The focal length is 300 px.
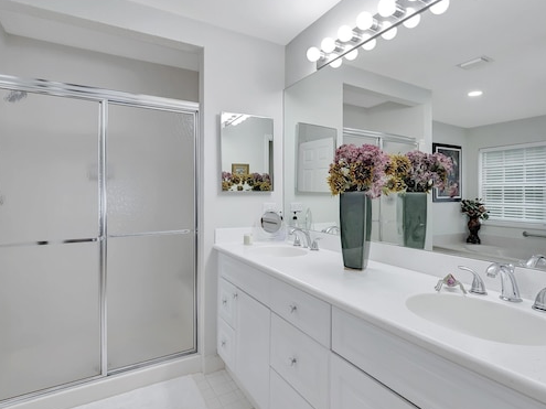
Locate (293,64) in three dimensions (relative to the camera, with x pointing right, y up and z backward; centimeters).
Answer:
(17, 108, -231)

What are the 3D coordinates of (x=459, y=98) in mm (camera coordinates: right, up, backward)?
(808, 457, -1226)

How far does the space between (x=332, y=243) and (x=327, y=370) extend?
0.96 meters

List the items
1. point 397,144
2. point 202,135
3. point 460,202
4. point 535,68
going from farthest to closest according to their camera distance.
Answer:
point 202,135, point 397,144, point 460,202, point 535,68

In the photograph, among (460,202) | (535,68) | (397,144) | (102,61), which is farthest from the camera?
(102,61)

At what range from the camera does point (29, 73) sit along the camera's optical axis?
2404mm

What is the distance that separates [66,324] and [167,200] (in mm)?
991

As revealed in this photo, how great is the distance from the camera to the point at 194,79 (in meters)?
3.00

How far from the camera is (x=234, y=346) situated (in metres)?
1.83

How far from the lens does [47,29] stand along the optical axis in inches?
88.4

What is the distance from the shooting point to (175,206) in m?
2.29

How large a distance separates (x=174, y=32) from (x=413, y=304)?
7.08 feet

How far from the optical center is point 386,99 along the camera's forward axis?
1.56 metres

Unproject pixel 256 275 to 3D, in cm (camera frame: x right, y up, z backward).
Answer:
(-8, -37, -159)

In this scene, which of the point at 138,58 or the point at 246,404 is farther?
the point at 138,58

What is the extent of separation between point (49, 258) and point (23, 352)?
570mm

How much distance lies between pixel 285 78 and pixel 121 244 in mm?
1717

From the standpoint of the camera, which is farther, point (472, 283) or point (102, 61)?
point (102, 61)

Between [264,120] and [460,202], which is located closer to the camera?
[460,202]

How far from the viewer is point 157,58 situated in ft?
8.89

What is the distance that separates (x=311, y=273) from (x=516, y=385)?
0.86 meters

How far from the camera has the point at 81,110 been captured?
204 centimetres

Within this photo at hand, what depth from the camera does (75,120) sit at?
2049 millimetres
